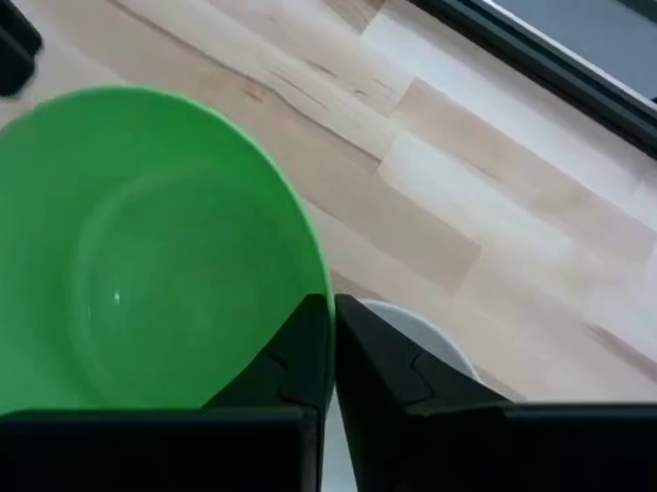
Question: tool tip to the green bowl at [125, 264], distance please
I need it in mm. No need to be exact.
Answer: 84 mm

